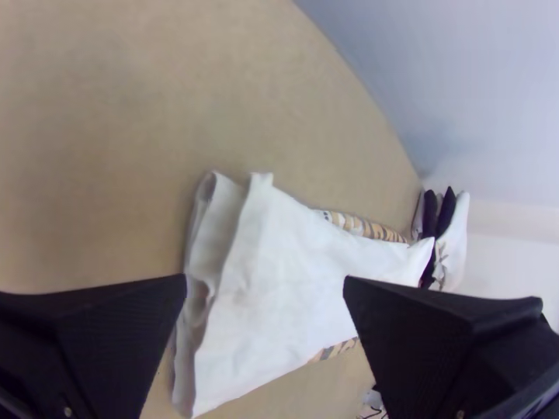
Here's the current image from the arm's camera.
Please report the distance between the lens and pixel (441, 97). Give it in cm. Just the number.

50.5

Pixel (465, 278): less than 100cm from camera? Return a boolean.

false

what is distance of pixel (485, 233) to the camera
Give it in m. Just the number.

1.640

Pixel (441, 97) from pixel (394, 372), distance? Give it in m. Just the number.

0.640

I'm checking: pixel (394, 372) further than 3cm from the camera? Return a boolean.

true

